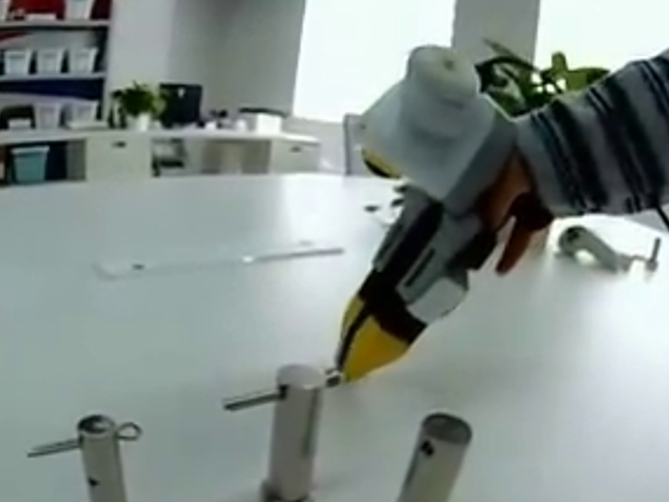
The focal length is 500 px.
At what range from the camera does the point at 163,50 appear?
524.4 centimetres

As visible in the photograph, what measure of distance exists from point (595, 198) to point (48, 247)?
0.541 meters

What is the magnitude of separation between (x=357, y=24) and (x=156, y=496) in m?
4.530

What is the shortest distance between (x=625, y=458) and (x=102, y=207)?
0.760 metres

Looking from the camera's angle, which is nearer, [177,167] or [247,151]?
[247,151]

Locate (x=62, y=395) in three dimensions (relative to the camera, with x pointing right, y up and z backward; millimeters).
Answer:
(-157, -80, -247)

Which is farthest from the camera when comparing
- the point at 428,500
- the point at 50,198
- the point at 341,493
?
the point at 50,198

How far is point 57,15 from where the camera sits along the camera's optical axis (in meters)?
4.406

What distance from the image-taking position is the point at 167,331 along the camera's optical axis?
1.143 feet

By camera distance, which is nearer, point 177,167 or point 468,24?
point 468,24

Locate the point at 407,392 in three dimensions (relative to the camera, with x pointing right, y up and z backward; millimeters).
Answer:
(49, -91, -312)

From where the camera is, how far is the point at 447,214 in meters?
0.283

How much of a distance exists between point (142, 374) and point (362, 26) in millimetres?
4363

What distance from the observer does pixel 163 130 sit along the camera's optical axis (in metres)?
3.166

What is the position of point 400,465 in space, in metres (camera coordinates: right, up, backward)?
(0.036, -0.109, -0.237)

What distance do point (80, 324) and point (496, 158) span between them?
307 mm

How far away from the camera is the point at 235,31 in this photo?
565.3 centimetres

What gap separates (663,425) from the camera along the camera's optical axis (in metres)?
0.304

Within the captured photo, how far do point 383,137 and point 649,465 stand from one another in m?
0.263

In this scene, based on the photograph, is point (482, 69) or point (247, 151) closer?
point (482, 69)

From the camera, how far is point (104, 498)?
141mm

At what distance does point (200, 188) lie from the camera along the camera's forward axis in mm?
994

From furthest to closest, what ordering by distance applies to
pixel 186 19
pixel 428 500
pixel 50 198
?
pixel 186 19
pixel 50 198
pixel 428 500
